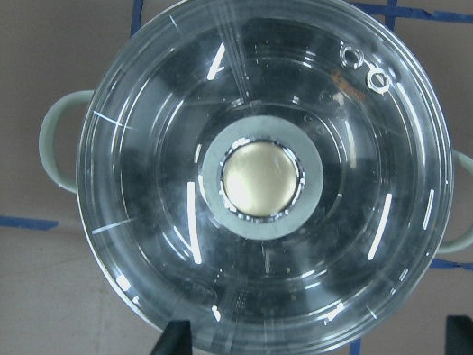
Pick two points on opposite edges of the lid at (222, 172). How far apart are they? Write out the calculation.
True span ≈ 24.0 cm
Edges: (77, 172), (451, 172)
Apparent span = 451 - 77 = 374 px
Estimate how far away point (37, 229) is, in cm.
40.4
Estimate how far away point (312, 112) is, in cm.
36.0
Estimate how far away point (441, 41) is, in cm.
40.1
